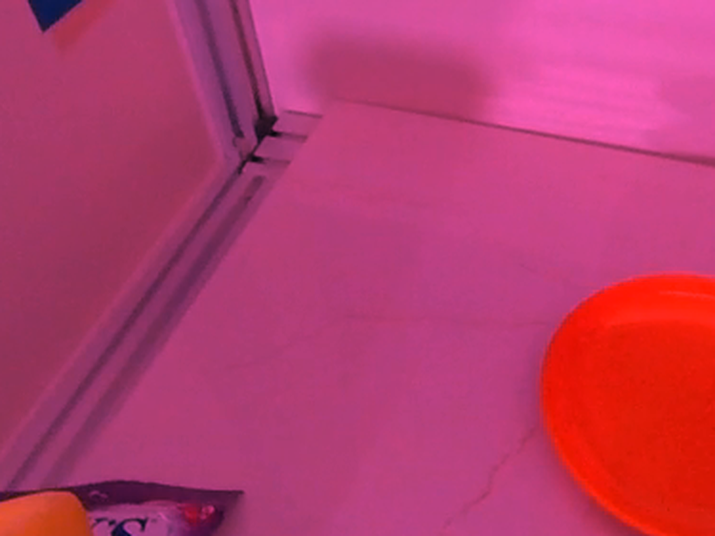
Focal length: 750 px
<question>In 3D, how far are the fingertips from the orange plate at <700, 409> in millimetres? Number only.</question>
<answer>303</answer>
